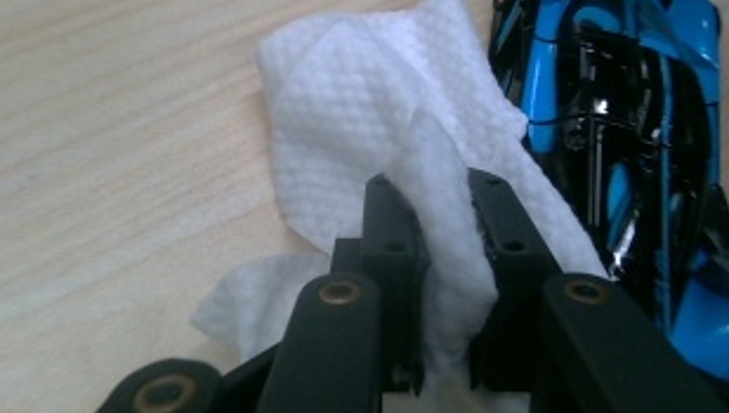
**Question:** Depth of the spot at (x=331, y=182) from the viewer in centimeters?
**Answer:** around 10.4 centimetres

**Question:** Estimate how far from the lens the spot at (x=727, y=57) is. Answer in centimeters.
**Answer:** around 18.3 centimetres

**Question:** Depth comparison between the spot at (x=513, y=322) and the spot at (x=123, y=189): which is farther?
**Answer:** the spot at (x=123, y=189)

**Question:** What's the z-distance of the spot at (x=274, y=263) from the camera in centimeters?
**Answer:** around 10.2 centimetres

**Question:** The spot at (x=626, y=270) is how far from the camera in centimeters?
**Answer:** around 11.1 centimetres

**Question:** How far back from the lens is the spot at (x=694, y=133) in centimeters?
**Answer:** around 12.1 centimetres

